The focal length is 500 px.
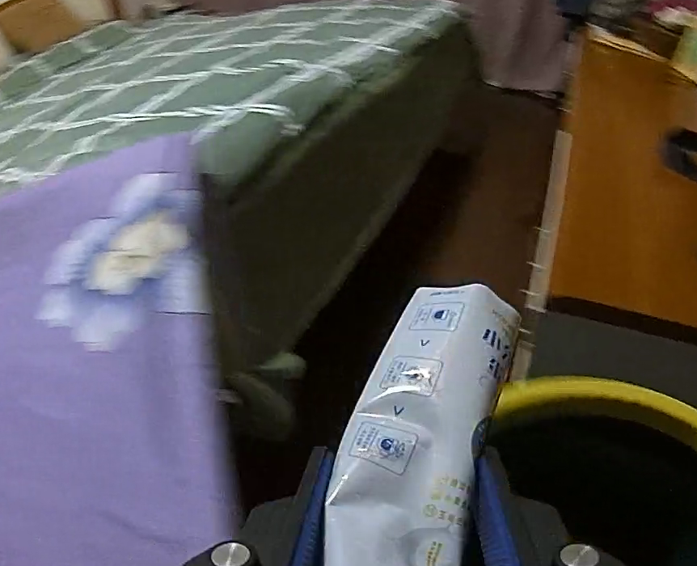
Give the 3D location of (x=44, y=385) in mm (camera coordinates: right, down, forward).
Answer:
(-150, 45, 207)

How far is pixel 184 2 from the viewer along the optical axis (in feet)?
9.496

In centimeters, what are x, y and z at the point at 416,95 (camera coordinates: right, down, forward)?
(18.0, -53.7, 134.0)

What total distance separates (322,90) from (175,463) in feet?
3.102

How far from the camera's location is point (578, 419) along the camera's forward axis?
0.231m

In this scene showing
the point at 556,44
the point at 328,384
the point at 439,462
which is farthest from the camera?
the point at 556,44

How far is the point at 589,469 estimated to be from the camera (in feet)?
0.789

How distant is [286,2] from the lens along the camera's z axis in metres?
2.689

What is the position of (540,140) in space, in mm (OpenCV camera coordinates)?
(854, -671, 2087)

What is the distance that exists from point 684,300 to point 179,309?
1.582 ft

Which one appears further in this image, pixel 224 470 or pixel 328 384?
pixel 328 384

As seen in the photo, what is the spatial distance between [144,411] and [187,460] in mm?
34

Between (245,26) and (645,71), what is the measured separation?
1.420m

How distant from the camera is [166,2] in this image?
285.3cm

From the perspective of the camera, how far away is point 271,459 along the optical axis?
1.001 metres

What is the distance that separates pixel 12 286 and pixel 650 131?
3.182 ft

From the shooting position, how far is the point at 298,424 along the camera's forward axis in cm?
106.4

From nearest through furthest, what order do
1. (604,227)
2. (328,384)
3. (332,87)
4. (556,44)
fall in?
(604,227)
(332,87)
(328,384)
(556,44)

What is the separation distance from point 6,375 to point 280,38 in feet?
4.787

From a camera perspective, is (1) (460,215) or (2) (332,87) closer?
(2) (332,87)

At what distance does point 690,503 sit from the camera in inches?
8.17

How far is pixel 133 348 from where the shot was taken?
0.702 feet

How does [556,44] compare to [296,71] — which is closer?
[296,71]
